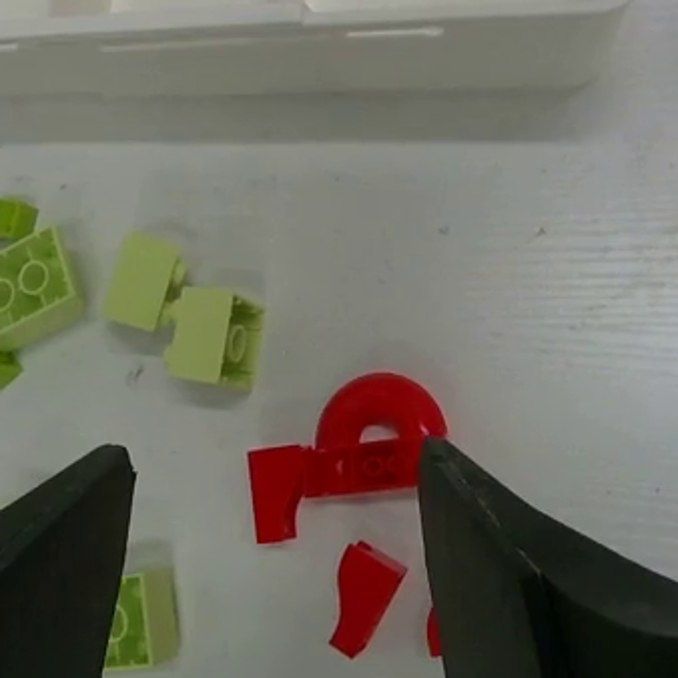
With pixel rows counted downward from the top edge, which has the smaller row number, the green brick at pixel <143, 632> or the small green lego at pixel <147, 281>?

The small green lego

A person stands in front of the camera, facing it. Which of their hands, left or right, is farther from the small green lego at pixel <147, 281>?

Left

